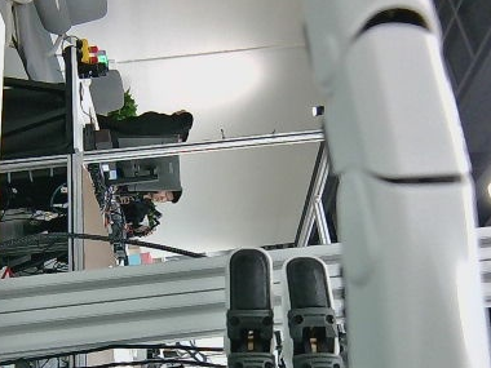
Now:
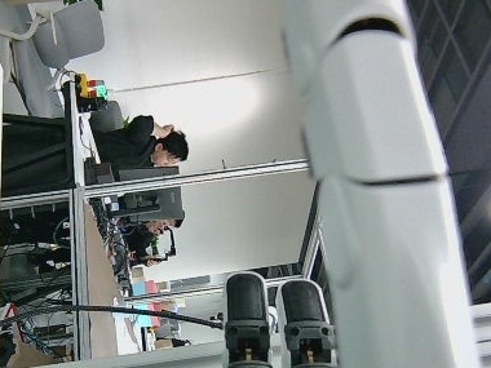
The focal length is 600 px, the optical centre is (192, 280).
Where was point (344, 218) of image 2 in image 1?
moved
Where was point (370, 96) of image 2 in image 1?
moved
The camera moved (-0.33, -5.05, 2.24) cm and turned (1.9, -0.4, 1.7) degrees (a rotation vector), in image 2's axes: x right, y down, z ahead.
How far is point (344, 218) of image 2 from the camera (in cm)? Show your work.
Match in image 1: it moved, so can't triangulate
Depth by eye ≈ 7.5 cm
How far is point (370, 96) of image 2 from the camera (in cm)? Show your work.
Match in image 1: it moved, so can't triangulate
Depth by eye ≈ 7.5 cm
